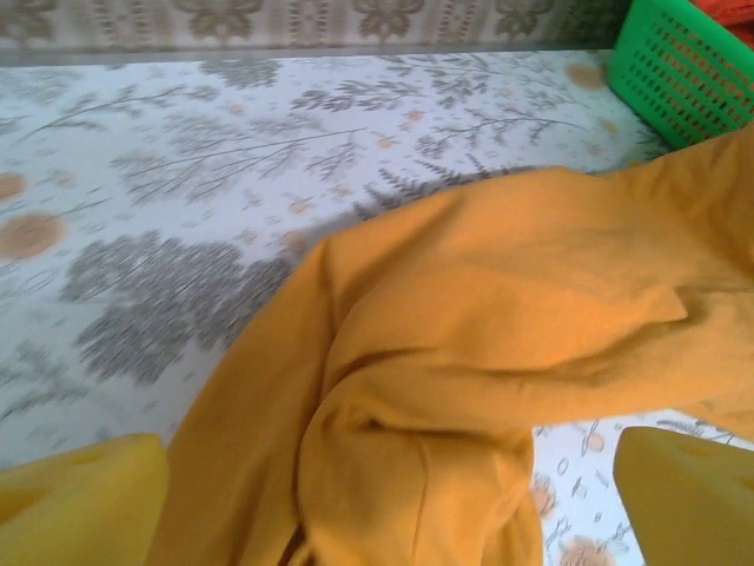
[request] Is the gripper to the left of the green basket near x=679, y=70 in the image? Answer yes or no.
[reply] yes
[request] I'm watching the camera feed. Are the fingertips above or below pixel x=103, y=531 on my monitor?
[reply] above
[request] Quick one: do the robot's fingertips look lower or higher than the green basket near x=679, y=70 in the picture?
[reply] lower
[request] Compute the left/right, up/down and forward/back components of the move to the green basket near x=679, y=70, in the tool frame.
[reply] 227 mm to the right / 67 mm up / 319 mm forward
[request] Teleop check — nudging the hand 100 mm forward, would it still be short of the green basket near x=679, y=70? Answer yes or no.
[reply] yes
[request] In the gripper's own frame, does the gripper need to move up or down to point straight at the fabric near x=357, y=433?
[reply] down
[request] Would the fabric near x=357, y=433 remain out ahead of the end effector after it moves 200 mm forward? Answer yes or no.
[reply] no
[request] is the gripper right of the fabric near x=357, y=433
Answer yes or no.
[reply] yes
